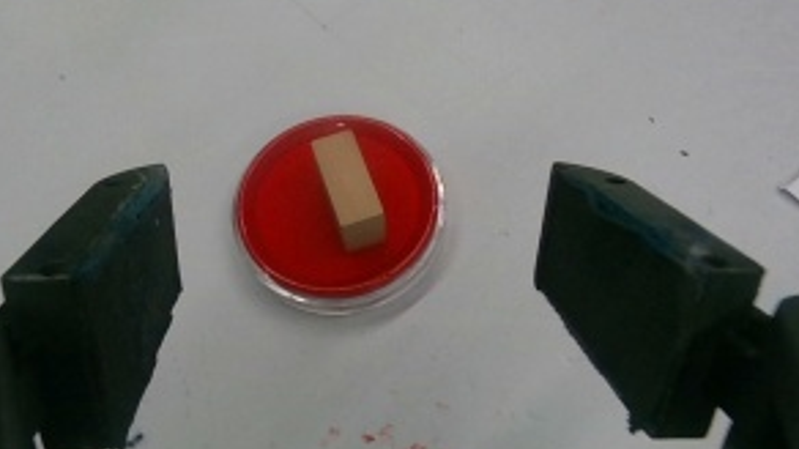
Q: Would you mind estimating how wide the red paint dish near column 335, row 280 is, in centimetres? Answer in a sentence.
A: The width across the red paint dish near column 335, row 280 works out to 7.6cm.
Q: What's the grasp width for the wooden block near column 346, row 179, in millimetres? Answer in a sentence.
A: The real width of the wooden block near column 346, row 179 is roughly 14mm.
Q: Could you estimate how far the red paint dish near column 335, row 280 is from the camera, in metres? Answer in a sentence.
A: From the viewpoint of this photo, the red paint dish near column 335, row 280 is 0.210m away.
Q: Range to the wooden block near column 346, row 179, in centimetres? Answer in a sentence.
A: Relative to the camera, the wooden block near column 346, row 179 sits at a depth of 19.9cm.
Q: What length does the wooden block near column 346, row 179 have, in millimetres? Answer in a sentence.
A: The longest side of the wooden block near column 346, row 179 is approximately 41mm.
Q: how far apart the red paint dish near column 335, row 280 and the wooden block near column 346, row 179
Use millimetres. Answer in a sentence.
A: The segment joining the red paint dish near column 335, row 280 and the wooden block near column 346, row 179 has a length of 36mm.
